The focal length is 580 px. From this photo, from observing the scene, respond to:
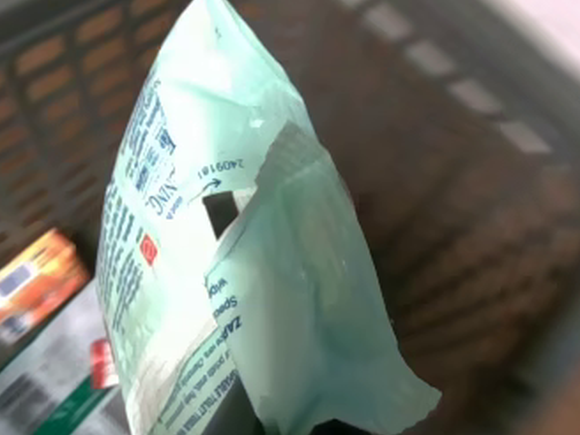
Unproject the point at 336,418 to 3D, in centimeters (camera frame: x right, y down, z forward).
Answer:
(0.6, 2.7, 7.7)

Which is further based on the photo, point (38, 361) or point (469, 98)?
point (38, 361)

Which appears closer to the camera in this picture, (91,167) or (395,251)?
(91,167)

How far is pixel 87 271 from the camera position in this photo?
1.469ft

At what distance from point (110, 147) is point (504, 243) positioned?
27.4cm

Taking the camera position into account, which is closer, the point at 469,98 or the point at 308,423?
the point at 308,423

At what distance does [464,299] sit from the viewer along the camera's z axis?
1.271 feet

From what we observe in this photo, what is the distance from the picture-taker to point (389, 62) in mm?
367

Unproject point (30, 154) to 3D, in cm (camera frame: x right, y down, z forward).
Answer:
(-15.9, -3.9, 34.8)

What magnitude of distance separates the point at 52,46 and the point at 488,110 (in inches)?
9.72

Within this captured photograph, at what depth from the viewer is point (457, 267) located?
1.357ft

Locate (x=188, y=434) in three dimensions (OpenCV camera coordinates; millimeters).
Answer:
(-19, 40, 108)

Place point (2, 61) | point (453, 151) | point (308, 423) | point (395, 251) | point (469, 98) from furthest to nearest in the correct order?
point (395, 251) > point (453, 151) > point (469, 98) > point (2, 61) > point (308, 423)

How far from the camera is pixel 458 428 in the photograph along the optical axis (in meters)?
0.236

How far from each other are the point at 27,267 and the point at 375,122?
26.7 cm

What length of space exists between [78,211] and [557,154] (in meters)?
0.328

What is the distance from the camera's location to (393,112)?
391mm

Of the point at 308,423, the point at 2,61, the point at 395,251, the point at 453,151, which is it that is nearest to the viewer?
the point at 308,423

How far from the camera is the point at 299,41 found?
1.349 ft

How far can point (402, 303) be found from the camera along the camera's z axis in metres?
0.488

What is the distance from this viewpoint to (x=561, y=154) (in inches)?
12.37

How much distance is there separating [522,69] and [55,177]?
0.972ft

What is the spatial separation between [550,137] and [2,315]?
1.205 feet
